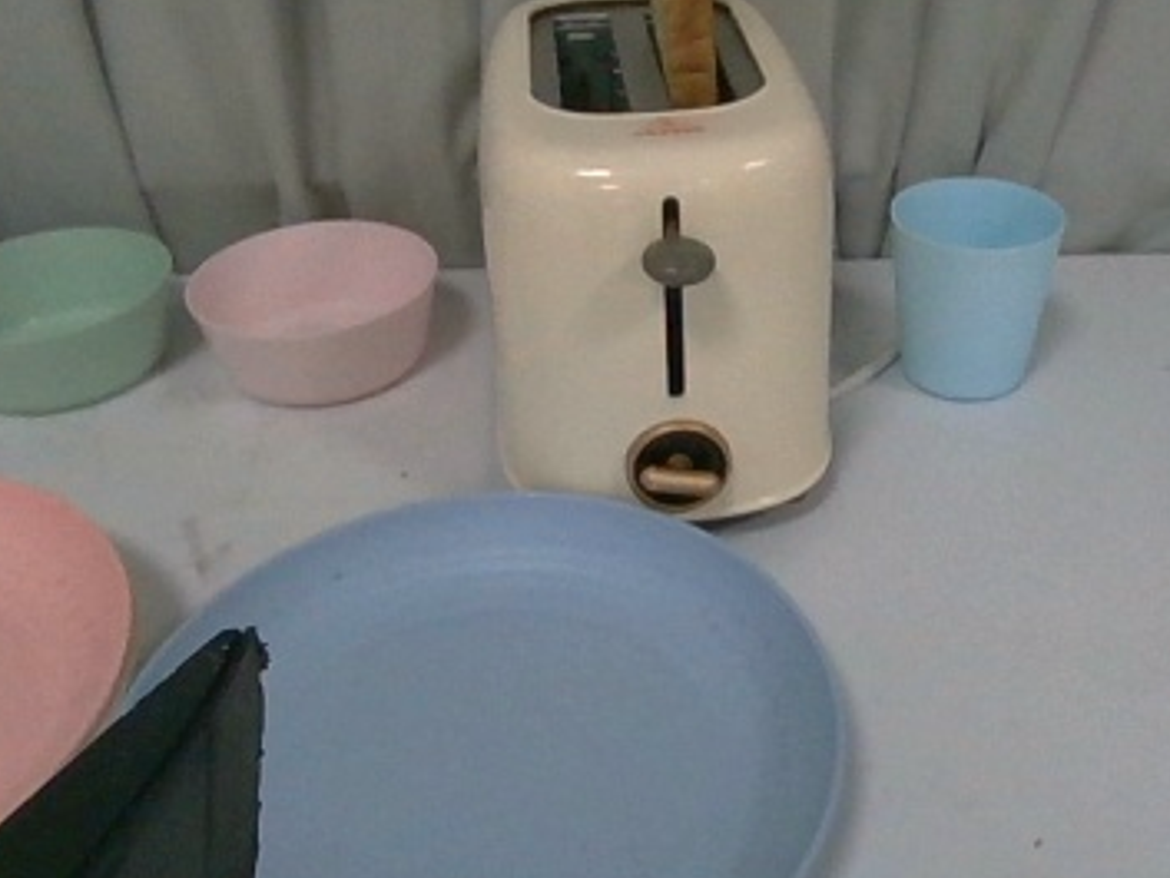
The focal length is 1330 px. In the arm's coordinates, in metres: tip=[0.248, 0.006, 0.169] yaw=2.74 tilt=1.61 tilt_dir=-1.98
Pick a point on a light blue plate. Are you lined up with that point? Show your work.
Light blue plate: pixel (525, 760)
Spot straight below the gripper: below the picture
Offset right in the picture ~ -0.054 m
Offset up in the picture ~ 0.242 m
Picture right, in the arm's axes = (cos(yaw), sin(yaw)) = (cos(2.74), sin(2.74)) = (-0.920, 0.391)
Picture up, in the arm's axes = (-sin(yaw), cos(yaw)) = (-0.391, -0.920)
Move = offset right * picture right + offset up * picture up = -0.054 * (-0.920, 0.391) + 0.242 * (-0.391, -0.920) = (-0.045, -0.244) m
Target = tip + move = (0.248, 0.006) + (-0.045, -0.244) = (0.203, -0.238) m
Length of the move = sqrt((-0.045)**2 + (-0.244)**2) = 0.248 m
Lined up (within 0.02 m)? 0.248 >= 0.02, so no
